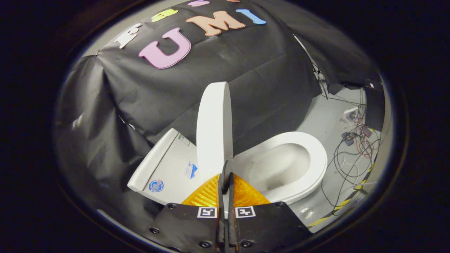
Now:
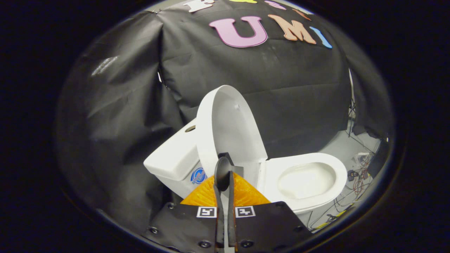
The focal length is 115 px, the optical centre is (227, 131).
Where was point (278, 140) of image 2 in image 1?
[245, 132]
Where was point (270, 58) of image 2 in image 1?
[201, 63]
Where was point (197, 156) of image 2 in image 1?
[147, 175]
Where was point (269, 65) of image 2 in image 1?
[202, 70]
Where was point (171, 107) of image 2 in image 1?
[139, 140]
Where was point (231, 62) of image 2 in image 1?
[169, 82]
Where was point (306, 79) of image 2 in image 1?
[246, 66]
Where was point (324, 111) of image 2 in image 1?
[283, 87]
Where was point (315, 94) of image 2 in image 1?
[263, 75]
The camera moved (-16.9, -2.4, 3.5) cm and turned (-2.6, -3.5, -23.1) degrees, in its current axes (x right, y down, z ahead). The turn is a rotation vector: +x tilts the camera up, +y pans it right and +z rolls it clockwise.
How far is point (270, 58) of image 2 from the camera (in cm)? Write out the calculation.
Match in image 1: (201, 63)
Lens distortion: too large to triangulate
Depth by eye ~ 48.7 cm
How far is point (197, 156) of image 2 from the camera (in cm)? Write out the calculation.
Match in image 1: (147, 175)
Lens distortion: too large to triangulate
Depth by eye ~ 20.7 cm
